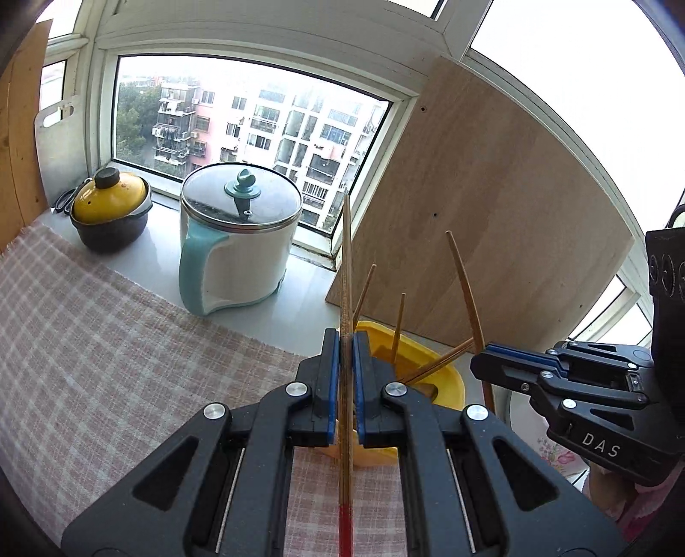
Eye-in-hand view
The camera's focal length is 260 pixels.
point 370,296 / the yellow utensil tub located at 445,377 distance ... 20.3 centimeters
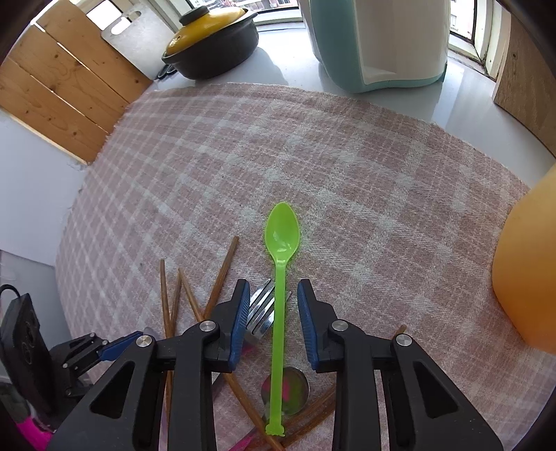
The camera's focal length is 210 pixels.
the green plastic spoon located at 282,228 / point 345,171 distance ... 6.5 centimeters
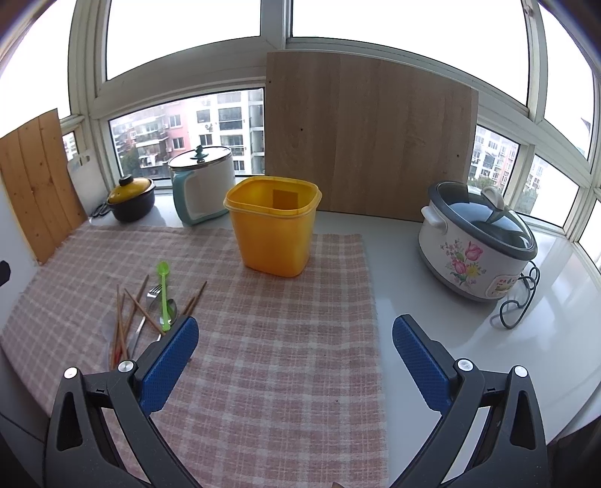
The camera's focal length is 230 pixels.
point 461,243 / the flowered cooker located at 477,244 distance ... 3.1 centimeters
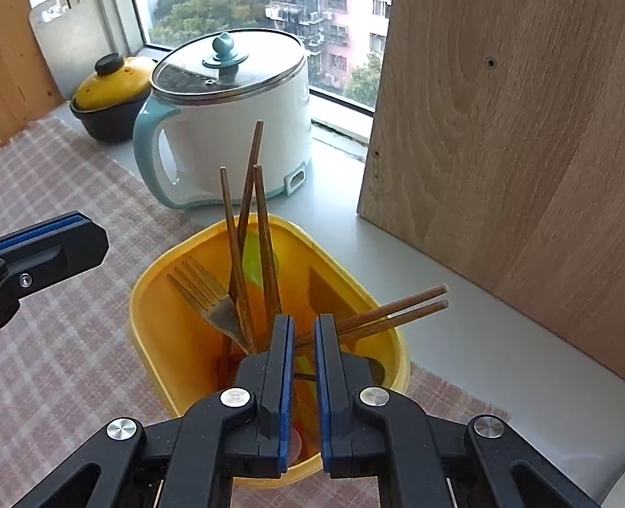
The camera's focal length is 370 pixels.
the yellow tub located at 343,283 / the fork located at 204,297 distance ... 9.4 centimeters
